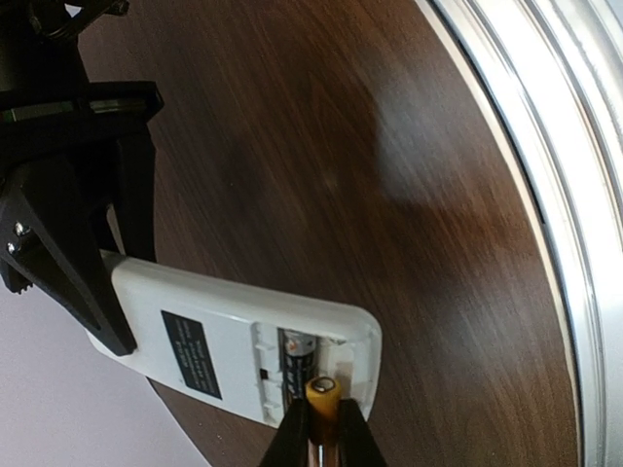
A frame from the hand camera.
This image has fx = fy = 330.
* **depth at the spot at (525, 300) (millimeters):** 172
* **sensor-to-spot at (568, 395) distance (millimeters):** 171
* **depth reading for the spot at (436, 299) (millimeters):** 205
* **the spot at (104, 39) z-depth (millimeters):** 315
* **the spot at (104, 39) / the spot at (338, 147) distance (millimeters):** 382
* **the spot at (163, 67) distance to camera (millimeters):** 269
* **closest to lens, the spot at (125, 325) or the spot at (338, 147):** spot at (125, 325)
